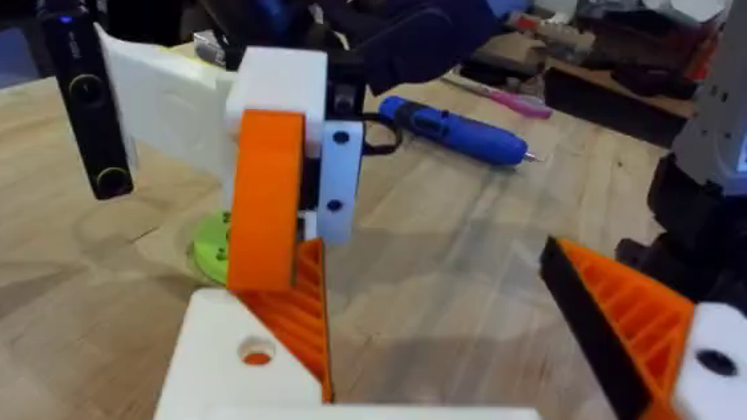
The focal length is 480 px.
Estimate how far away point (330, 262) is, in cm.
43.2
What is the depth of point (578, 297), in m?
0.143
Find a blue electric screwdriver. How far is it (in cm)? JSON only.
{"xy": [461, 133], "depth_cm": 64.0}
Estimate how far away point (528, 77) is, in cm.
139.0
